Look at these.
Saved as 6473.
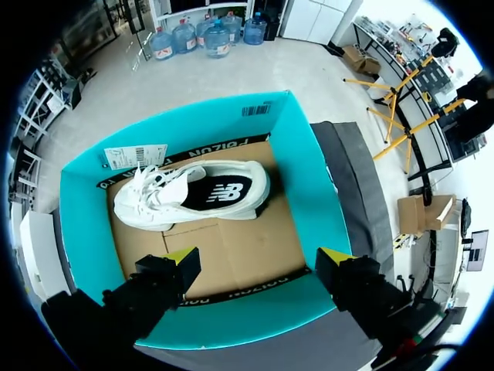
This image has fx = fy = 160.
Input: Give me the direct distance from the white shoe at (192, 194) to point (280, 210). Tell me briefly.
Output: Around 16.2 cm.
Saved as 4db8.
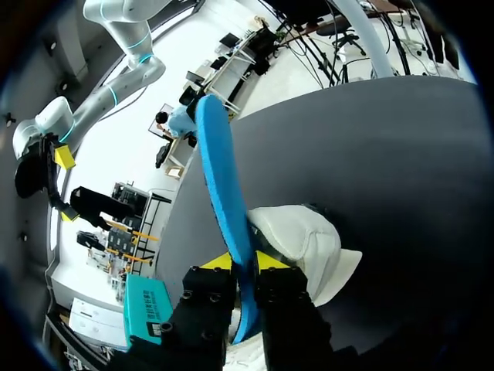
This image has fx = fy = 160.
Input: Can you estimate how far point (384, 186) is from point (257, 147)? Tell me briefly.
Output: About 28.4 cm.
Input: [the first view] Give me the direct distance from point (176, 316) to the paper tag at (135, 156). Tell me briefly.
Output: 27.1 cm
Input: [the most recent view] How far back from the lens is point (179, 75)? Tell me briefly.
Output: 256.2 cm.
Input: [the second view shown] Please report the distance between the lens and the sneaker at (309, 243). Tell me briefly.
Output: Somewhere near 10.3 cm.
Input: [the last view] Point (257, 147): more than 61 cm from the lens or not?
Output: no
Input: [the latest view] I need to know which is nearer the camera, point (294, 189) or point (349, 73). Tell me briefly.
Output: Point (294, 189) is in front.
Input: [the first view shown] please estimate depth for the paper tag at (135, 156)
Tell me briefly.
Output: It's 20.7 cm away.
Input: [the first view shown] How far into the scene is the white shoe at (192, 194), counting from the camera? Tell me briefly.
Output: Roughly 24.8 cm from the viewpoint.
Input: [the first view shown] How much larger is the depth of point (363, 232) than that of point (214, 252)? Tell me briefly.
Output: It's 5.7 cm farther away.
